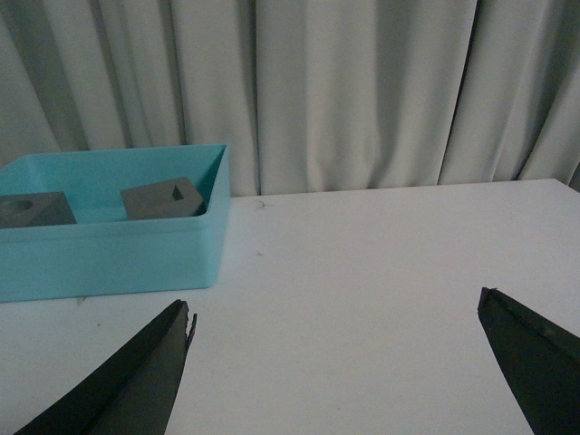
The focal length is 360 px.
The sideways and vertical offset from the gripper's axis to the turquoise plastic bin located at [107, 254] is 206 mm left and 154 mm down.
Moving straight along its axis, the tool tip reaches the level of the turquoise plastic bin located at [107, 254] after 240 mm.
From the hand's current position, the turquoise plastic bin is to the left.
